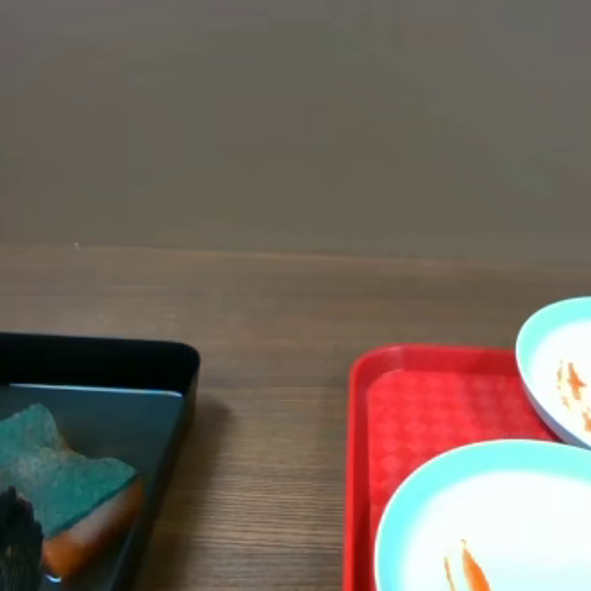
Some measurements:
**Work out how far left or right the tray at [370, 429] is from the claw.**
Right: 2.8 centimeters

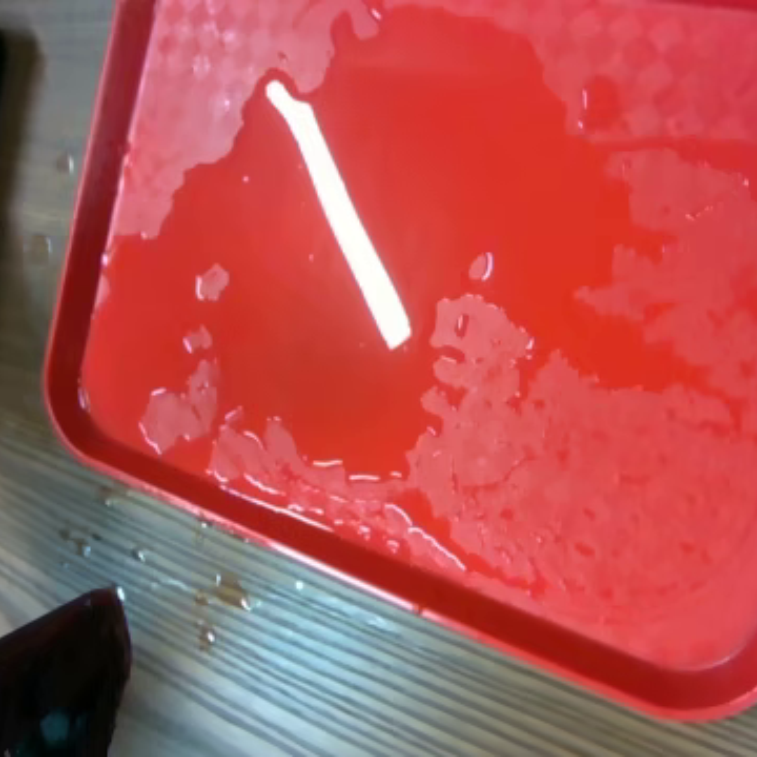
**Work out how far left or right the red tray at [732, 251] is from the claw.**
Right: 11.2 centimeters

